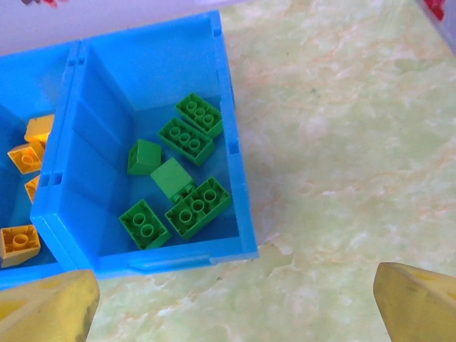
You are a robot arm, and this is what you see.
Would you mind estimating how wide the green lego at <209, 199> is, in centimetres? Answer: Around 3.5 centimetres across.
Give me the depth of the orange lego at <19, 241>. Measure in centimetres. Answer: The depth is 30.3 centimetres.
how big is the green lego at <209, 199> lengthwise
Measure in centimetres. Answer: Roughly 6.5 centimetres at its longest.
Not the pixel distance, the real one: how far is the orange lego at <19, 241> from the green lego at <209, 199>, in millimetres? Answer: Approximately 216 millimetres.
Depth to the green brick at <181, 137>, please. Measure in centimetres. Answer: The depth is 32.6 centimetres.
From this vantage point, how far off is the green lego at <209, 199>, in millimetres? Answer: The green lego at <209, 199> sits about 298 millimetres away.
